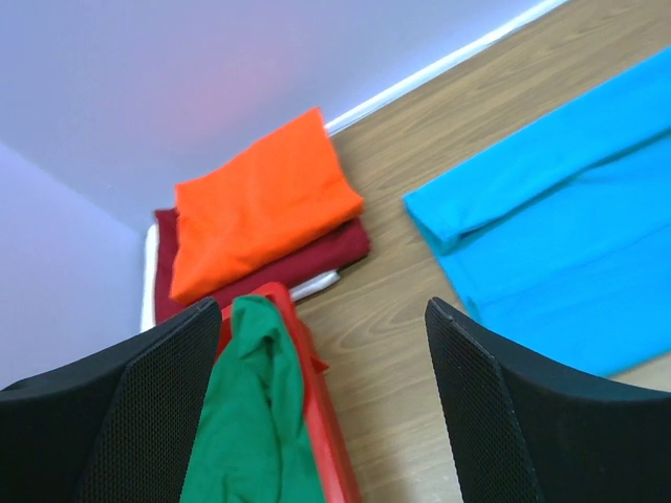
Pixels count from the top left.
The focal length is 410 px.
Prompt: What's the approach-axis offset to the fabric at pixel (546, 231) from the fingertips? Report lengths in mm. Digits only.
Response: 175

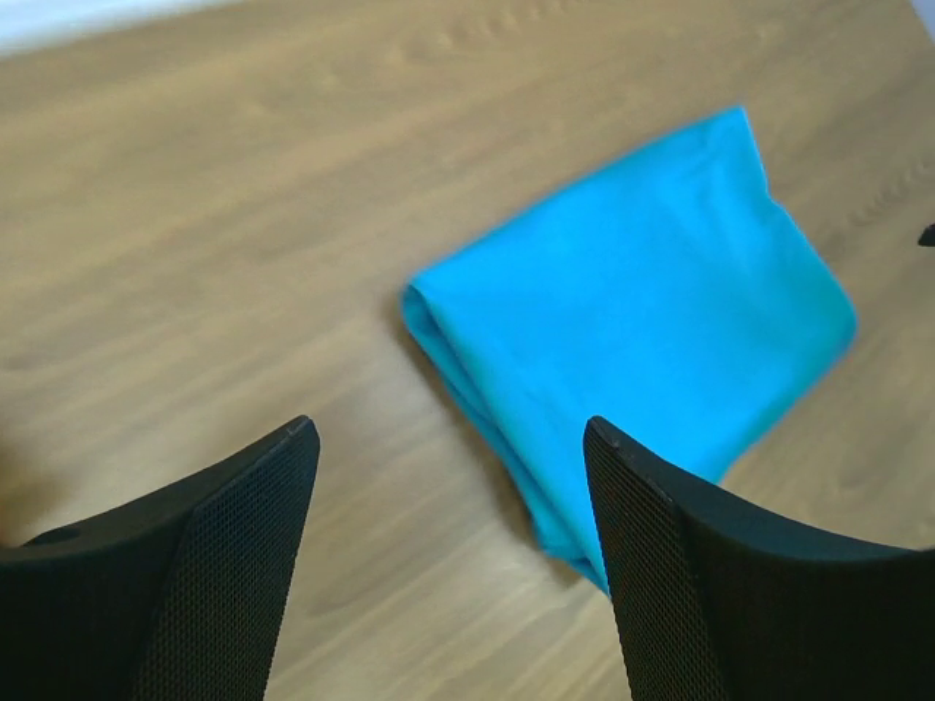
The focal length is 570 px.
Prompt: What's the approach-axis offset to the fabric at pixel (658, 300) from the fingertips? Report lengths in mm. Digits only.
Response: 160

